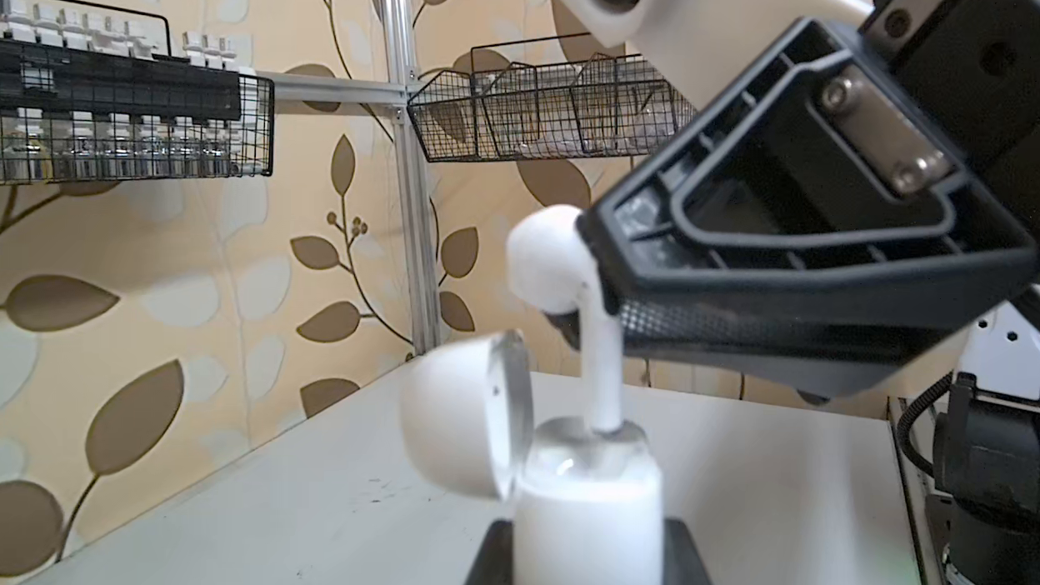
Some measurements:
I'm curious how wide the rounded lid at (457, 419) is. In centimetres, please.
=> about 2.0cm
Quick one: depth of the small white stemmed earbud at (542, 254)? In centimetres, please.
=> about 8.6cm
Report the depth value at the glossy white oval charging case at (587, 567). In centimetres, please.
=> about 6.7cm
